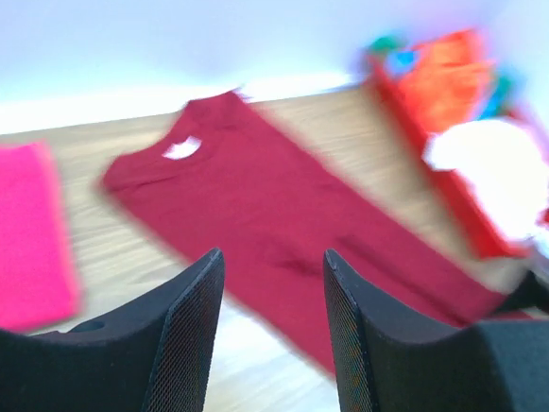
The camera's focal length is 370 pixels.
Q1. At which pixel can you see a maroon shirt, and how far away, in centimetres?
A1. [265, 206], 52.3 centimetres

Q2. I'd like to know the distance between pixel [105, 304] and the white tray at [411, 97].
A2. I don't see a white tray.

